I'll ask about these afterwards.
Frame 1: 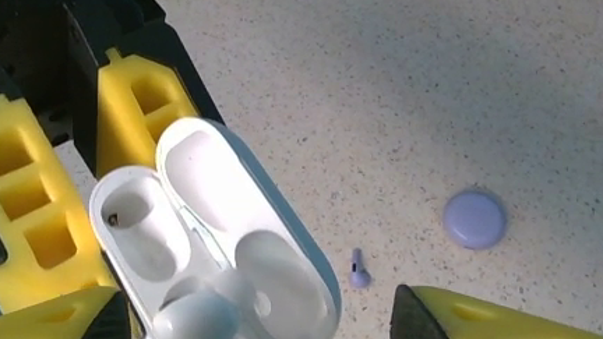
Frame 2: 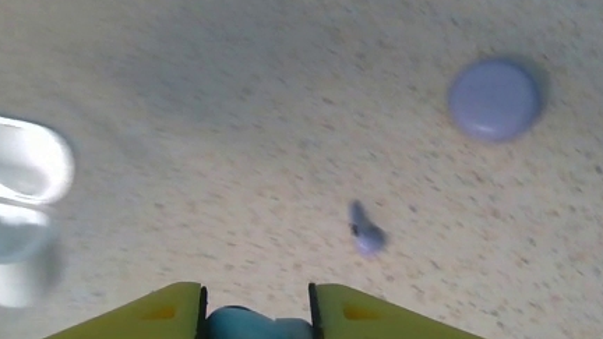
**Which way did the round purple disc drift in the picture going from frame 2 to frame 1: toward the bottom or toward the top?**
toward the bottom

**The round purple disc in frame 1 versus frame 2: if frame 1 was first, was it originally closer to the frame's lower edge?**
yes

